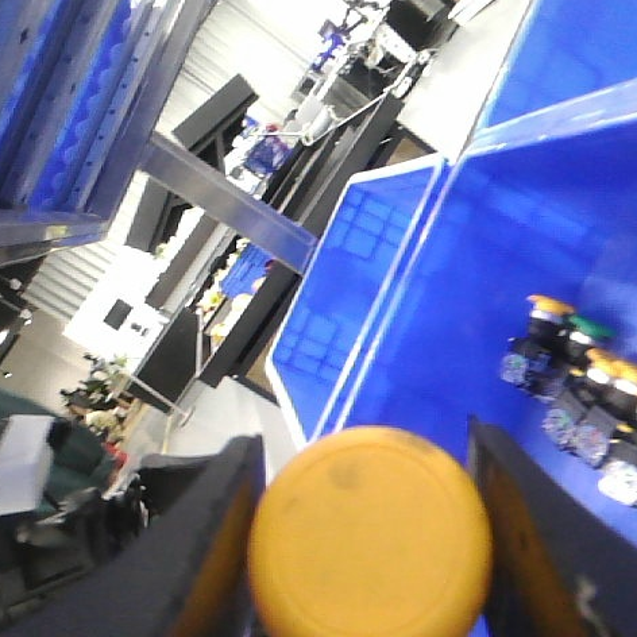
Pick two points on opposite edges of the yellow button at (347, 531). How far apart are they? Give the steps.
True span ~ 3.5 cm
Edge pixels: (251, 531), (489, 531)
Span in the image = 489 - 251 = 238 px
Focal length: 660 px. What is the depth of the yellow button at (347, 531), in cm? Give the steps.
Distance = focal length * true span / span in the image = 660 * 3.5 / 238 = 9.7 cm
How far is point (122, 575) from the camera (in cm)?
7.4
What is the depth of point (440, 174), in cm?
62.5
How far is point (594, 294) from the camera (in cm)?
58.7
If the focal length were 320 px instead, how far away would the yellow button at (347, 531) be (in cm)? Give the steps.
Distance = focal length * true span / span in the image = 320 * 3.5 / 238 = 4.7 cm
